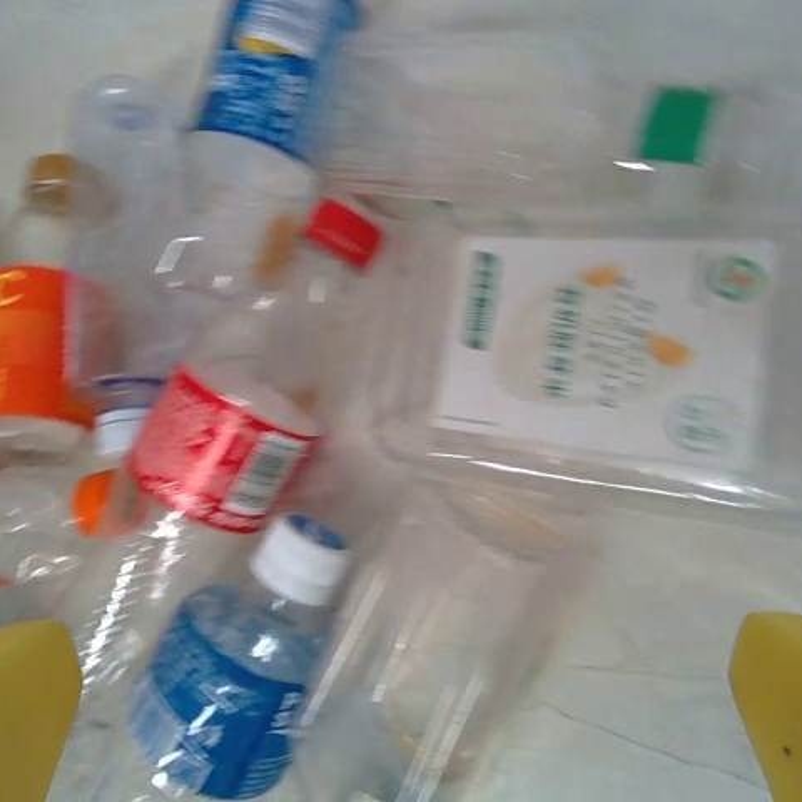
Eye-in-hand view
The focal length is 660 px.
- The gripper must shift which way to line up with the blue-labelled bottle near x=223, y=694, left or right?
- Hmm, left.
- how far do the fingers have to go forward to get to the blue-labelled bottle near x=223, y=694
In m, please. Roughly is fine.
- Approximately 0.08 meters.
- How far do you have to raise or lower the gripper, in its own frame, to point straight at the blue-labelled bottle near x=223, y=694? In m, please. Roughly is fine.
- You'd move 0.10 meters down.
